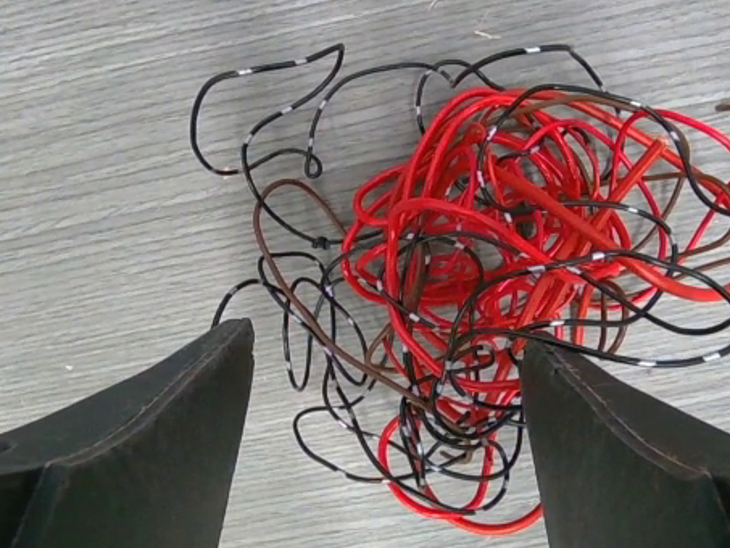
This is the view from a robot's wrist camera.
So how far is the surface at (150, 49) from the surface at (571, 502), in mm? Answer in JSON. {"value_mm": 181}
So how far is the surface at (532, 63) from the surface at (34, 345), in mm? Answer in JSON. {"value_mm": 196}
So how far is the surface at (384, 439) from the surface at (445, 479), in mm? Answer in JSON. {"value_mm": 41}
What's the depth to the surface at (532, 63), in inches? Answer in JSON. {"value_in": 7.8}
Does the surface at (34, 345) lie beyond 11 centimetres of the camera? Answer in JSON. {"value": true}
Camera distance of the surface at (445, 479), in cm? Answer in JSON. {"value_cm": 23.2}
